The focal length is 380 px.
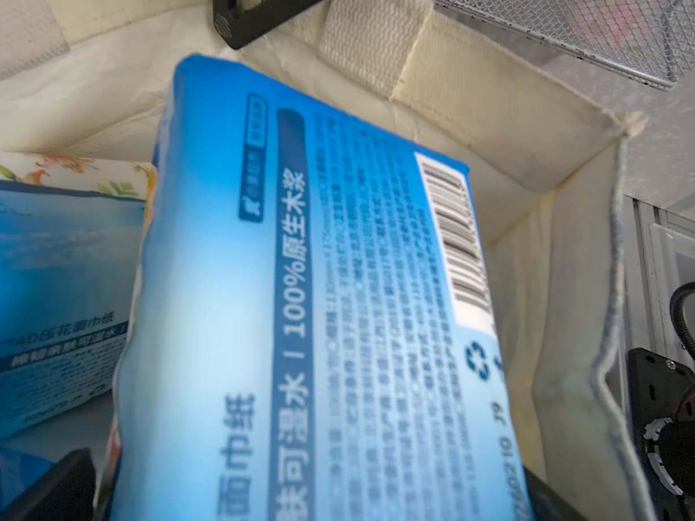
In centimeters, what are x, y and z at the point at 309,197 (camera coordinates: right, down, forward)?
(-0.9, -1.3, 8.2)

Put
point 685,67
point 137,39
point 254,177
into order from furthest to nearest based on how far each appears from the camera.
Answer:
point 685,67, point 137,39, point 254,177

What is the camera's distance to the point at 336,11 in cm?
14.8

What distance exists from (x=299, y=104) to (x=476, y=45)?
7.7 cm

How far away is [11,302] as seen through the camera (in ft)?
0.339

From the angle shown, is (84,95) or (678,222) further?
(678,222)

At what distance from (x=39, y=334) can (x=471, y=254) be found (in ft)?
0.444

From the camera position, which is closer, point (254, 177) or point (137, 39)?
point (254, 177)

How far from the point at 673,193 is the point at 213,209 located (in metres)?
0.677

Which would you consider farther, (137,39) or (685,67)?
(685,67)

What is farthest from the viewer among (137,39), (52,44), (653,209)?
(653,209)

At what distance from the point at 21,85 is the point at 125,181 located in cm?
4.9

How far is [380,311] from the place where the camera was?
80 mm

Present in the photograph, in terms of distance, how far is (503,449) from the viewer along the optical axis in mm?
81

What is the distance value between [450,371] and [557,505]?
0.030 metres

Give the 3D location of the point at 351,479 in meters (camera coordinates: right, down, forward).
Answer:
(0.000, 0.034, 0.065)

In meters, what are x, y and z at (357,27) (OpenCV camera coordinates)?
(0.002, -0.083, 0.147)

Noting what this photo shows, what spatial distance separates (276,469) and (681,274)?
659mm

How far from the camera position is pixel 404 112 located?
0.157 meters

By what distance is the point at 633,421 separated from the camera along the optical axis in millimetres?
442

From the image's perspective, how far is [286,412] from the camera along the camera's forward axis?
0.210 ft

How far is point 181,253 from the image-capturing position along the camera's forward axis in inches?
2.54

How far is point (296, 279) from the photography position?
0.241ft
